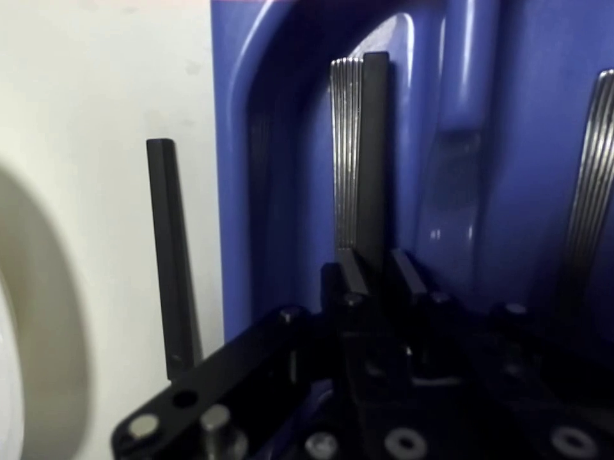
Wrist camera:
[request] Judging from the image, how far is the ribbed silver handle at (x=346, y=154) from the blue tray at (x=233, y=211)?
A. 49 mm
B. 189 mm
C. 371 mm
D. 97 mm
[reply] A.
[request] Check which of the ribbed silver handle at (x=346, y=154) and the blue tray at (x=233, y=211) is farther from the camera.
A. the ribbed silver handle
B. the blue tray
[reply] A.
[request] For this image, determine the depth of the black handle at (x=374, y=147).
A. 156 mm
B. 92 mm
[reply] A.
[request] is the surface at (x=84, y=193) closer than 100 mm to the camera
A. No
B. Yes
[reply] A.
[request] Quick one: the surface at (x=83, y=388) or the surface at (x=350, y=43), which is farther out from the camera?
A. the surface at (x=83, y=388)
B. the surface at (x=350, y=43)
[reply] A.
[request] From where this photo was taken, how far away is the surface at (x=199, y=262)?
A. 125 mm
B. 77 mm
C. 201 mm
D. 324 mm
[reply] C.
